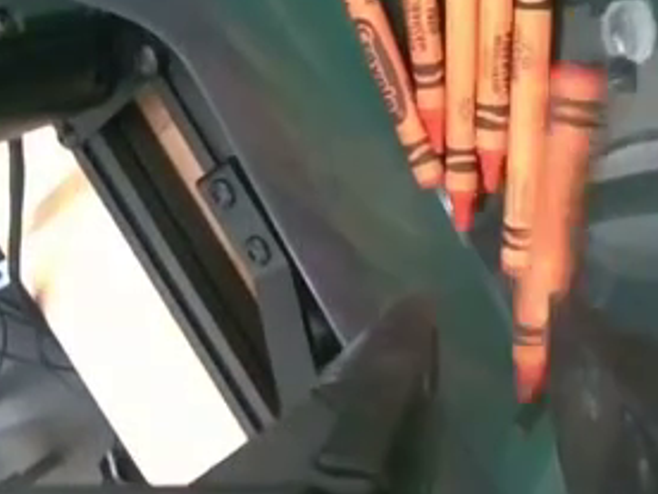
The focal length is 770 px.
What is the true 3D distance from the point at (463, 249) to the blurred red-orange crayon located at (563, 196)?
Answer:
~0.032 metres
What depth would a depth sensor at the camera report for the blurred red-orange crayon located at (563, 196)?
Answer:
~0.188 metres
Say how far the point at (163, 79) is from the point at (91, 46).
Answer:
~0.021 metres
